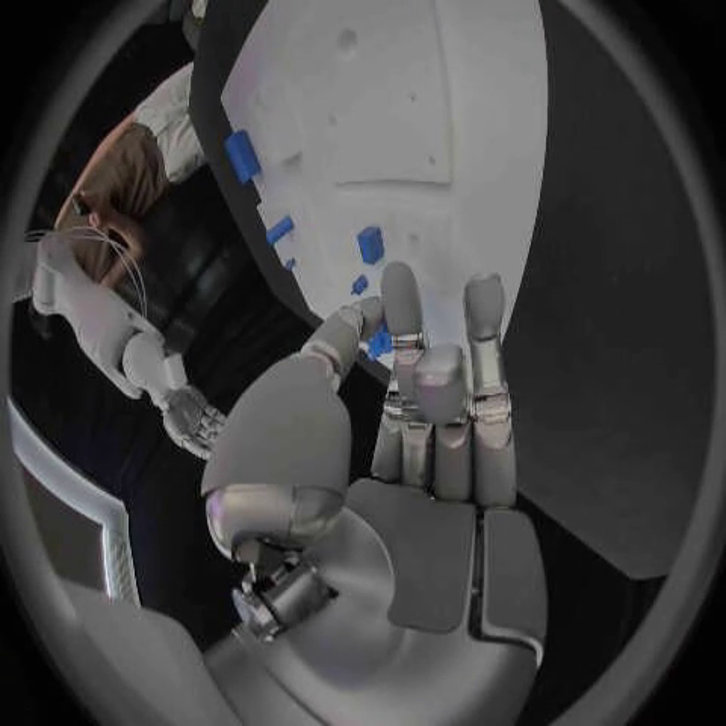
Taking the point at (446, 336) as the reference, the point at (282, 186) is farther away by 1.6 in.
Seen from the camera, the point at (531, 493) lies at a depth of 9.0 in.
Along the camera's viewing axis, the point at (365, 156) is 4.6 in out.
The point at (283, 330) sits 45.3 in from the camera.
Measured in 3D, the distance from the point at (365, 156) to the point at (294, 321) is 44.6 in.
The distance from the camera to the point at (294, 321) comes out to 45.8 in.
